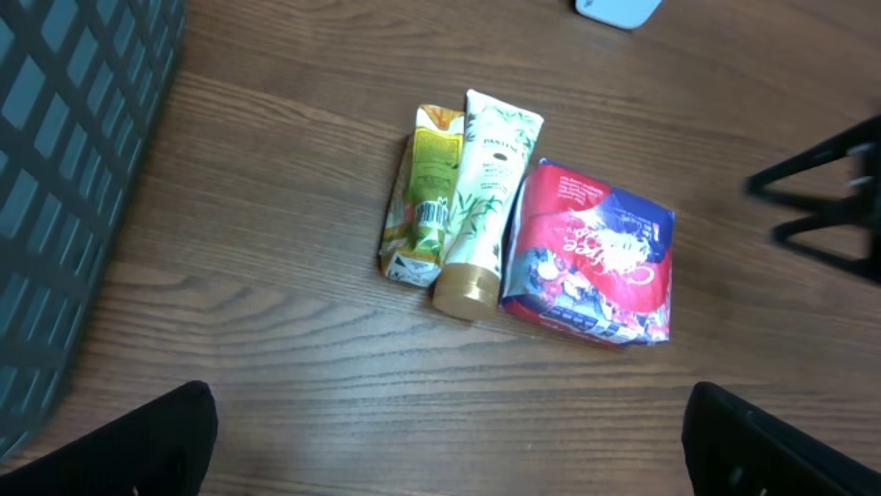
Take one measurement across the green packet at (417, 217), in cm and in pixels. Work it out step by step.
Actual size: about 14.0 cm
Edges: (405, 282), (440, 107)
Size in pixels = sqrt((440 - 405)^2 + (282 - 107)^2) = 178 px
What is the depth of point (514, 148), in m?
0.38
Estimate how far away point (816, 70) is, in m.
0.60
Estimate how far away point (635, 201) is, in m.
0.37
